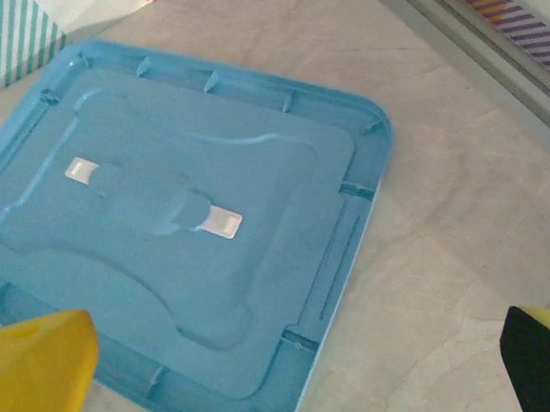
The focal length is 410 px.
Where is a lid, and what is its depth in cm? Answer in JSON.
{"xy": [182, 198], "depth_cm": 31.2}
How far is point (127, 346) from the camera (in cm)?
27.2
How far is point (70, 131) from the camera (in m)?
0.366
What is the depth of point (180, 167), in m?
0.325
